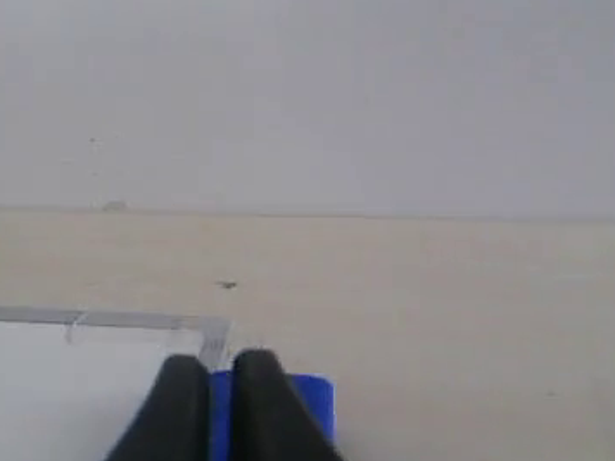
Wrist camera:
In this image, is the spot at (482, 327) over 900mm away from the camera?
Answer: no
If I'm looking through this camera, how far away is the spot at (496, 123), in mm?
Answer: 648mm, roughly.
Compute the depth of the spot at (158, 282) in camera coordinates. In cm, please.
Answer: That's 61.3cm.
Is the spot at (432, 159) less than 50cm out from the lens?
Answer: no
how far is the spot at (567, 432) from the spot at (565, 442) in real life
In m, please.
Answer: Close to 0.010m.
